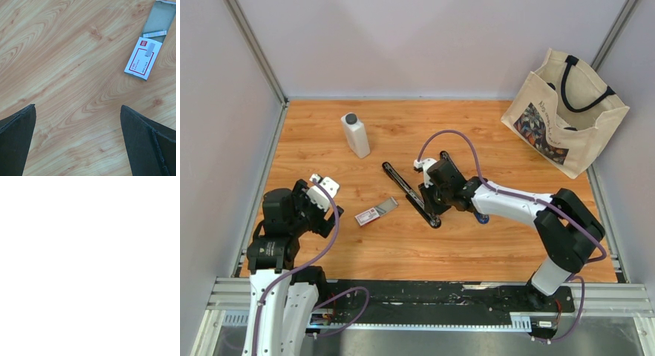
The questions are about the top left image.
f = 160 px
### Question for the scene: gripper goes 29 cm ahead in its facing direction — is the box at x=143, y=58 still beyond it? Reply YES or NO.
NO.

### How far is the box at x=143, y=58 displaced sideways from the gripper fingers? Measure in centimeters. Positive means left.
-10.7

